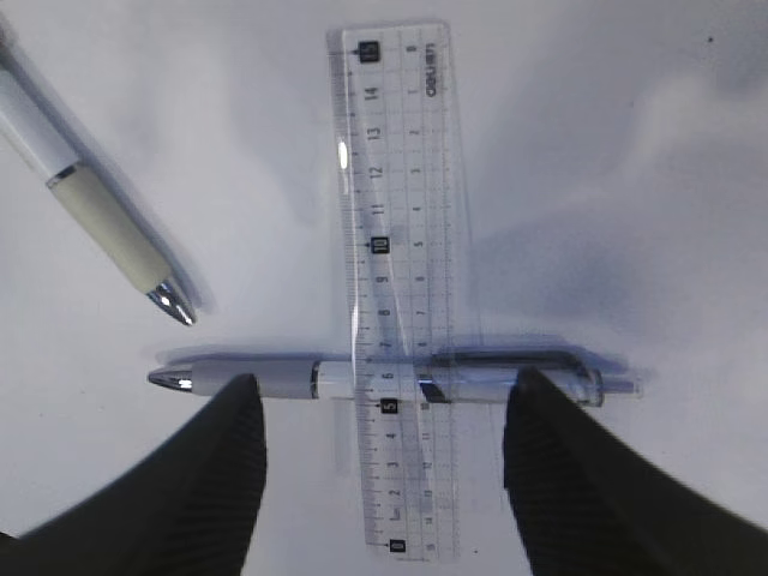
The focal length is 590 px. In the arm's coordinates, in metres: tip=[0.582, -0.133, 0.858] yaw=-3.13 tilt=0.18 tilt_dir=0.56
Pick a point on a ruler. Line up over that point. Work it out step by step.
Ruler: at (393, 83)
Going straight down, the gripper lands at: (406, 259)
Error right in the picture ≈ -0.005 m
Error up in the picture ≈ 0.047 m
Picture right, in the arm's axes = (cos(yaw), sin(yaw)) = (cos(-3.13), sin(-3.13)) = (-1.000, -0.012)
Picture up, in the arm's axes = (-sin(yaw), cos(yaw)) = (0.012, -1.000)
Move = error right × picture right + error up × picture up = -0.005 × (-1.000, -0.012) + 0.047 × (0.012, -1.000) = (0.006, -0.047) m
New position = tip + move = (0.582, -0.133) + (0.006, -0.047) = (0.588, -0.180) m
Length of the move = √(0.006² + (-0.047)²) = 0.047 m
Lined up already (within 0.02 m)? 0.047 ≥ 0.02, so no
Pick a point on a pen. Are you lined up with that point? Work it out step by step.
Pen: at (52, 156)
Going straight down, the gripper lands at: (406, 259)
Error right in the picture ≈ -0.097 m
Error up in the picture ≈ 0.026 m
Picture right, in the arm's axes = (cos(yaw), sin(yaw)) = (cos(-3.13), sin(-3.13)) = (-1.000, -0.012)
Picture up, in the arm's axes = (-sin(yaw), cos(yaw)) = (0.012, -1.000)
Move = error right × picture right + error up × picture up = -0.097 × (-1.000, -0.012) + 0.026 × (0.012, -1.000) = (0.097, -0.025) m
New position = tip + move = (0.582, -0.133) + (0.097, -0.025) = (0.679, -0.158) m
Length of the move = √(0.097² + (-0.025)²) = 0.100 m
Lined up (within 0.02 m)? 0.100 ≥ 0.02, so no
